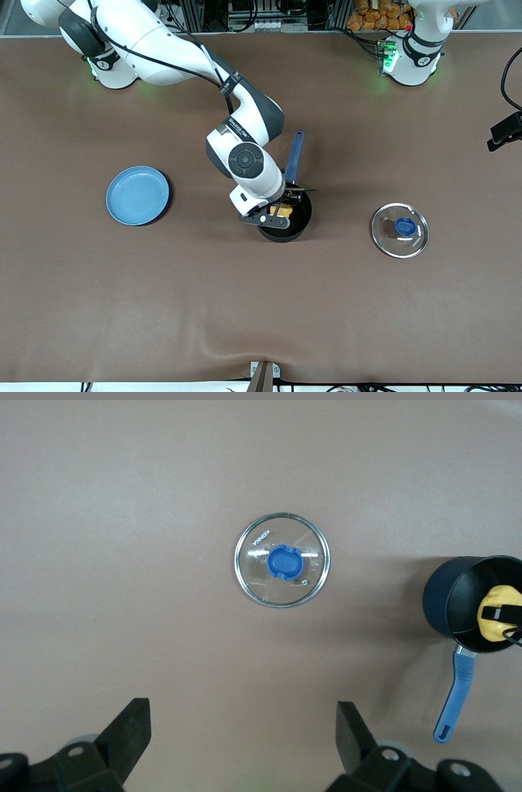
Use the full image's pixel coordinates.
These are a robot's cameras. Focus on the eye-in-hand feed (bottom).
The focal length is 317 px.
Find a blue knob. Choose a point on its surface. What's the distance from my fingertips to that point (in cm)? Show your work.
Where the fingertips would meet: pixel (244, 719), depth ≈ 16.4 cm
Blue knob: pixel (285, 562), depth ≈ 52.7 cm
Forward = object depth - fingertip depth = 52.7 - 16.4 = 36.3 cm
Right of the fingertips ≈ 4.6 cm
Down from the fingertips ≈ -12.4 cm
Total distance = sqrt(forward^2 + right^2 + down^2) = sqrt(36.3^2 + 4.6^2 + (-12.4)^2) = 38.6 cm
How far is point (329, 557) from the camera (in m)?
0.581
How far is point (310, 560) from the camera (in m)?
0.582
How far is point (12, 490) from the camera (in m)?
0.530
